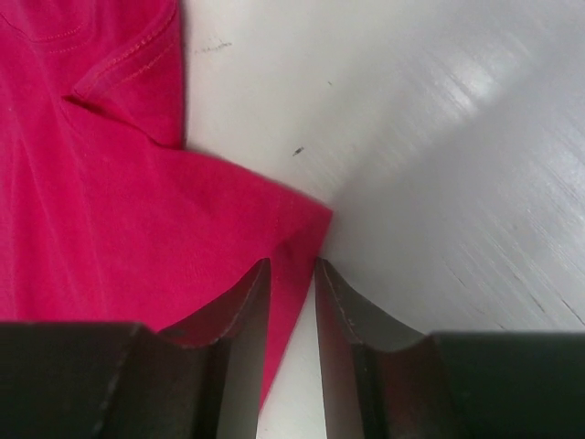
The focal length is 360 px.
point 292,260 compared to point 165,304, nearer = point 292,260
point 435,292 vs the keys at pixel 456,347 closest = Not in this picture
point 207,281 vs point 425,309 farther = point 207,281
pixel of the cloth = 110,201
